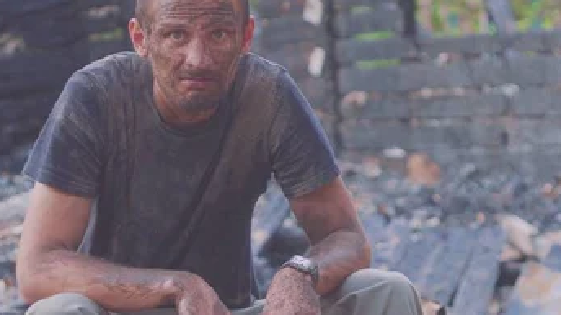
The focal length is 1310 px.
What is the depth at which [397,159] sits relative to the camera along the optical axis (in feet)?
38.4

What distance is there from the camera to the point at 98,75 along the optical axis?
3460mm

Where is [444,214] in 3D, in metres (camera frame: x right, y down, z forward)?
(1.17, 0.41, 9.30)

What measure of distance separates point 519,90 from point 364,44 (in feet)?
5.49

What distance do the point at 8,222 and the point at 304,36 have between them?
185 inches

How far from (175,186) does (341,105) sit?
8.75 m

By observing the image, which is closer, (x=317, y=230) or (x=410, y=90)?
(x=317, y=230)

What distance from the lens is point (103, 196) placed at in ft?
11.4

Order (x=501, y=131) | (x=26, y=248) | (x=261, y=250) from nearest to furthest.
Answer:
(x=26, y=248) < (x=261, y=250) < (x=501, y=131)

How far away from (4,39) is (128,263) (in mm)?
8344

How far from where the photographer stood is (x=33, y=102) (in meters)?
11.7

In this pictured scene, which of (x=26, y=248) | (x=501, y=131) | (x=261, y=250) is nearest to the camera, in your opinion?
(x=26, y=248)

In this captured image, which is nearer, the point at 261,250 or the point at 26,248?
the point at 26,248

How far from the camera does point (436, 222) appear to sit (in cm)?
906

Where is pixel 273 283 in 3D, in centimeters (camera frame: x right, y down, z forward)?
(-2, 31, 318)

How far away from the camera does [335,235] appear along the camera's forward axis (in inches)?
137

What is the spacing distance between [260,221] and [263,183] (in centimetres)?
445

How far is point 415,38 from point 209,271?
324 inches

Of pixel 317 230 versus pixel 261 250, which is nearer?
pixel 317 230

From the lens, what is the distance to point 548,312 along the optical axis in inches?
254

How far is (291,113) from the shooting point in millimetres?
3491

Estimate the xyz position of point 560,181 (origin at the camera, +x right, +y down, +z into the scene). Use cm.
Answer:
(211, 18, 986)

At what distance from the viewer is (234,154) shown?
11.4ft
